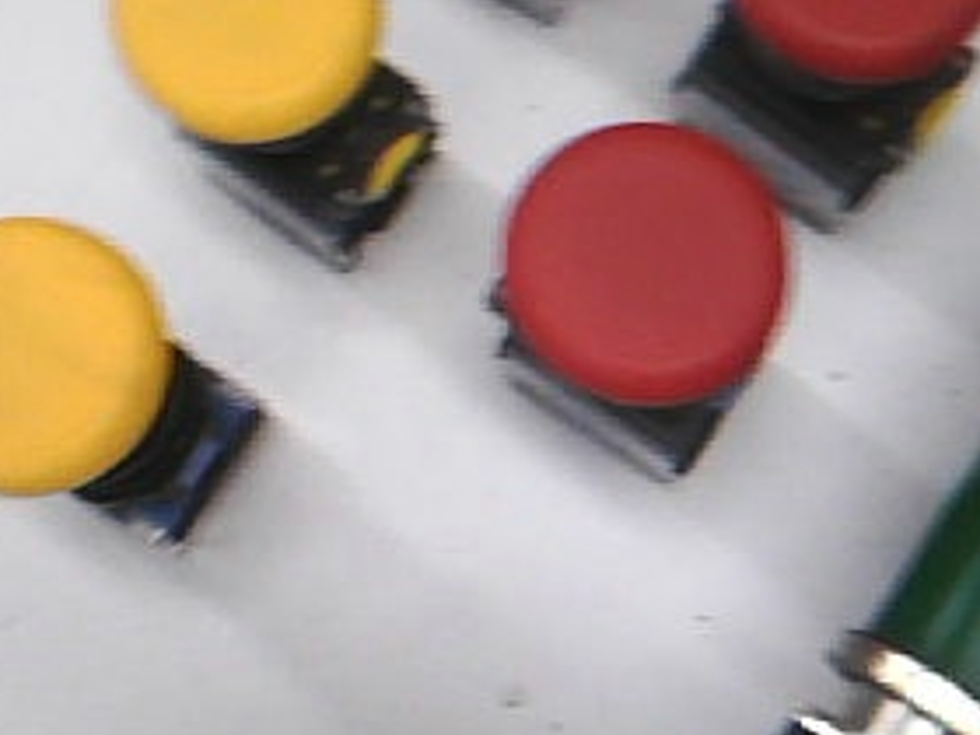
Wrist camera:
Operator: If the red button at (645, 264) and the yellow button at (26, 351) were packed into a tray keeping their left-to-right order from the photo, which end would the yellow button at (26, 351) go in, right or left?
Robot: left
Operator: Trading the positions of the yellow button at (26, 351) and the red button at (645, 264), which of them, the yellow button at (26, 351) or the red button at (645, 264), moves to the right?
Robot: the yellow button
